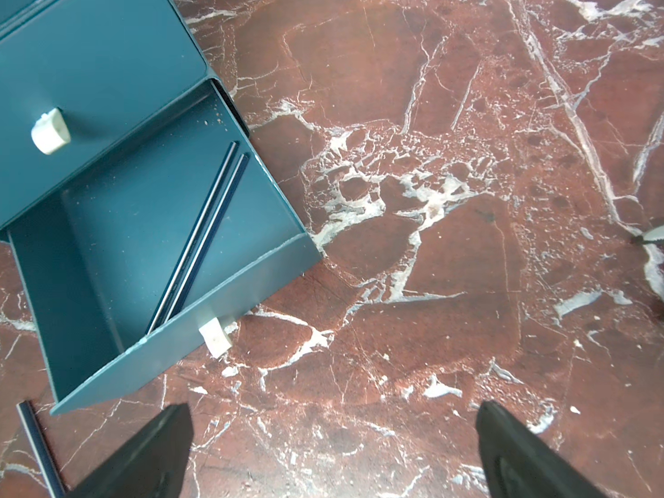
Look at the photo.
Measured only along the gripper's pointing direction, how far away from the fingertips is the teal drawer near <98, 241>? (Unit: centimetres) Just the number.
18.5
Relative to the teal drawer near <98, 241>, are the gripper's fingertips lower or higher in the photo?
lower
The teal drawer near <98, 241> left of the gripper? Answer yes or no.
yes
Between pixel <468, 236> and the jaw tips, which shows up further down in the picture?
the jaw tips
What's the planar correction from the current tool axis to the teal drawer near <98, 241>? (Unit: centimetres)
left 21.5 and down 3.1
